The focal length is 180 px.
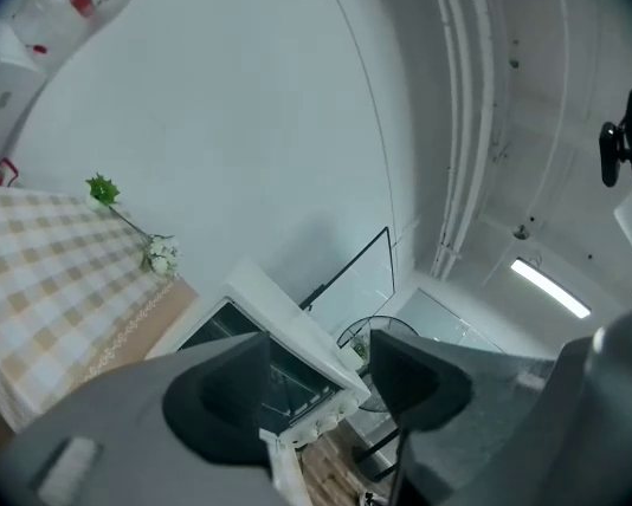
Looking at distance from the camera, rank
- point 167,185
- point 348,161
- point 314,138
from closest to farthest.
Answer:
point 167,185 < point 314,138 < point 348,161

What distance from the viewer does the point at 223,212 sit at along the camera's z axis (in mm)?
768

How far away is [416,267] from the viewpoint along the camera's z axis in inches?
118.35

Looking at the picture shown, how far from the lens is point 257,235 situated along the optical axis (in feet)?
3.077

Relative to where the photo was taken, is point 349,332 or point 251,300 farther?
point 349,332

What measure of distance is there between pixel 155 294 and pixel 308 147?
35.75 inches

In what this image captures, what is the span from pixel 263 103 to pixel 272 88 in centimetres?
8.6

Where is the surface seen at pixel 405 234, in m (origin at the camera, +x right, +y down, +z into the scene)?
(1.121, -0.224, 2.087)

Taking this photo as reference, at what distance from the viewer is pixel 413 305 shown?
2.684 metres

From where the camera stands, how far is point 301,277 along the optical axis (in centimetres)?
130.6

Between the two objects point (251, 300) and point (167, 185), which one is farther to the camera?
point (167, 185)

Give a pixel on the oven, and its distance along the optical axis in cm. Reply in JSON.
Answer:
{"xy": [282, 324], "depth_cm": 28.9}

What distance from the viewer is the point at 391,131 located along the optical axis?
1.122m

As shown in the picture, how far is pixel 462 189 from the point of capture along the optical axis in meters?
1.375

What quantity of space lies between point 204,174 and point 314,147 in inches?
22.33

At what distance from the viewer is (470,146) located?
41.19 inches

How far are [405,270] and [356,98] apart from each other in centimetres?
255.7

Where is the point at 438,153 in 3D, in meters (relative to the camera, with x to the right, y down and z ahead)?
(1.492, -1.206, 1.726)
